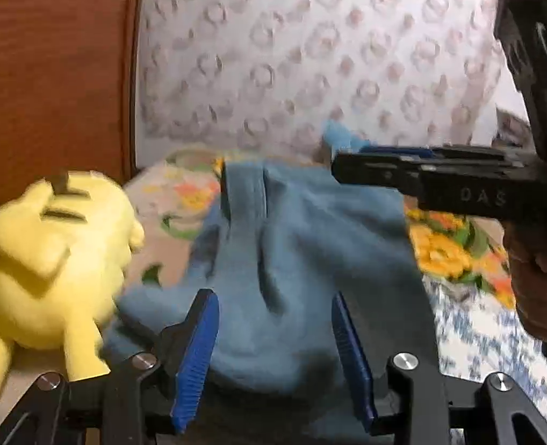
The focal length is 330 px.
the wooden wardrobe at (31, 34) vs the patterned wall at (315, 34) closest - The wooden wardrobe.
the yellow plush toy at (57, 265) depth value - 35.7 cm.
more remote of the point at (224, 440) and the blue pants at (283, 265) - The blue pants at (283, 265).
the point at (9, 303) observed depth - 32.9 cm.
the point at (290, 389) depth estimate - 12.9 cm.
